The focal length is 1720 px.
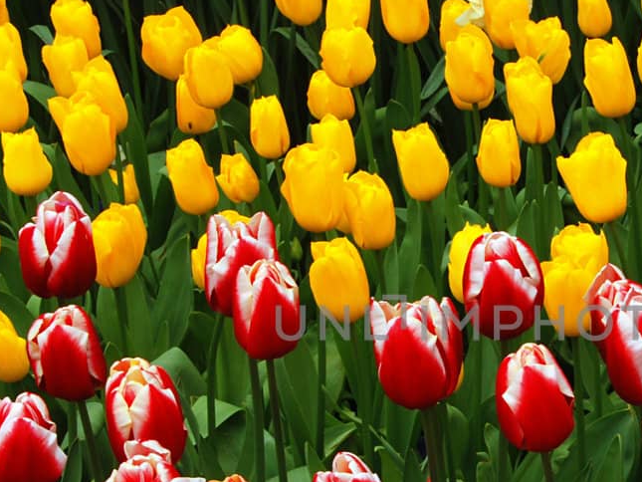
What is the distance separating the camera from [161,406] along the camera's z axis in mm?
1845

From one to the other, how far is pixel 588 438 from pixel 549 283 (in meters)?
0.39

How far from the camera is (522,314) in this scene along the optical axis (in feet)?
6.31

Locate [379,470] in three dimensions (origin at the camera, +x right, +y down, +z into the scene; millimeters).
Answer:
(86, 337, 2525)

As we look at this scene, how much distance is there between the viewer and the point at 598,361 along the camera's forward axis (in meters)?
2.75

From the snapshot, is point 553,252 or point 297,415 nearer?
point 553,252

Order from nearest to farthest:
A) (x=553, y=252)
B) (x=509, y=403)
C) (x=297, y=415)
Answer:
(x=509, y=403)
(x=553, y=252)
(x=297, y=415)

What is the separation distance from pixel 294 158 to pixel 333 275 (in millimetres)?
278

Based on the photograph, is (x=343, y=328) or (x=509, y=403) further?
(x=343, y=328)

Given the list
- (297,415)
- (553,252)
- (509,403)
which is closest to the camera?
(509,403)

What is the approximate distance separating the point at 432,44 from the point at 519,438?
2.71 metres

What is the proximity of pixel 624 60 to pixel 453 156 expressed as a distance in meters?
1.27

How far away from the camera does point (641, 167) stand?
3346 millimetres

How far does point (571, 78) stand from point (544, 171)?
258 millimetres

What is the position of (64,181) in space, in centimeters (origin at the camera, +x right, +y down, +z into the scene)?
(-54, -12, 376)

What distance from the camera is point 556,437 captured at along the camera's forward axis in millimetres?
1777

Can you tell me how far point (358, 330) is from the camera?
2.70 metres

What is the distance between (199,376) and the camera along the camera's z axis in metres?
2.90

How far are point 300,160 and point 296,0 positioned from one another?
0.98 meters

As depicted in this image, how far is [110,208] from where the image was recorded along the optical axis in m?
2.52

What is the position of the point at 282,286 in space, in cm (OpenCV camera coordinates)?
(-4, 5, 195)

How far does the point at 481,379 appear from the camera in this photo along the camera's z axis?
268 cm
